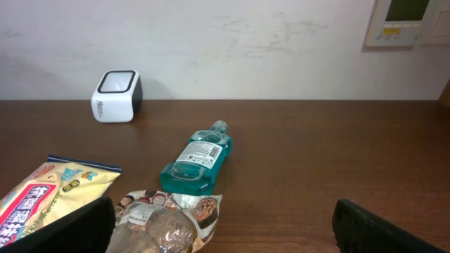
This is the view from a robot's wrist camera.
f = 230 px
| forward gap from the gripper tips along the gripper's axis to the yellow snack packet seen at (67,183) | 6.5 inches |
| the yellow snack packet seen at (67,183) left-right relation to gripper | left |
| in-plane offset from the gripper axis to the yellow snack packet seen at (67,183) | left: 8.1 inches, down: 4.8 inches |
